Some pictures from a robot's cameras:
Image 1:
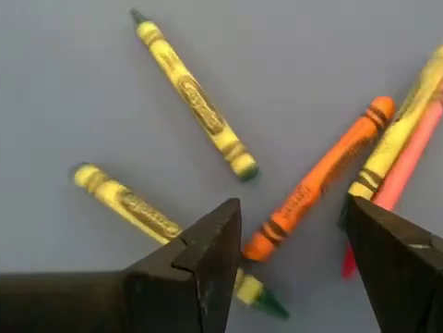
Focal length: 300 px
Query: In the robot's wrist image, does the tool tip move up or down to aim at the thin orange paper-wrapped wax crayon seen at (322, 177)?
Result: Up.
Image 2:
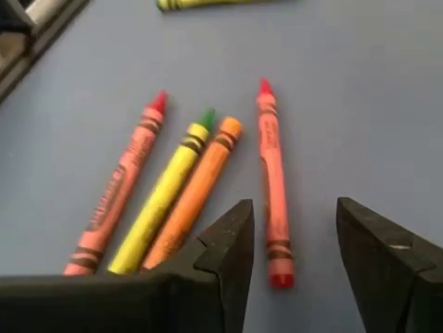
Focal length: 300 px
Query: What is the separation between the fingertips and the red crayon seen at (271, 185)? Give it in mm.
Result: About 14 mm.
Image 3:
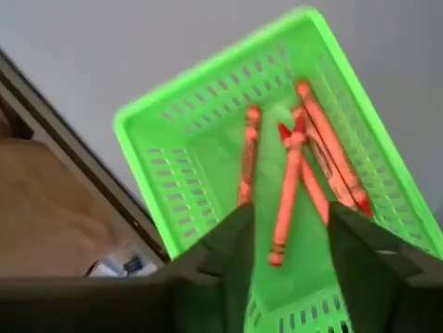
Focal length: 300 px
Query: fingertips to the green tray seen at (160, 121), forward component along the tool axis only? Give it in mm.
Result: About 68 mm.
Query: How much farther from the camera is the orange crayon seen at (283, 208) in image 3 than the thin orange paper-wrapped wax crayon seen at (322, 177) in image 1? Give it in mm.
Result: 73 mm.
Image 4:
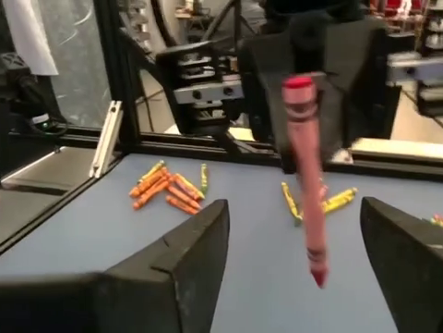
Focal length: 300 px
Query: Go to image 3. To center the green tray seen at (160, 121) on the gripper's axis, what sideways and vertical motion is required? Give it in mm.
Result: 69 mm to the left, then 20 mm up.
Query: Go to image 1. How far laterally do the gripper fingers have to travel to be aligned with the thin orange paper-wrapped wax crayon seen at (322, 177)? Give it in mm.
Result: 10 mm to the right.
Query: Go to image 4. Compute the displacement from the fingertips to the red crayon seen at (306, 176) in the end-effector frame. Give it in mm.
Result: 3 mm to the right, then 16 mm up, then 0 mm back.
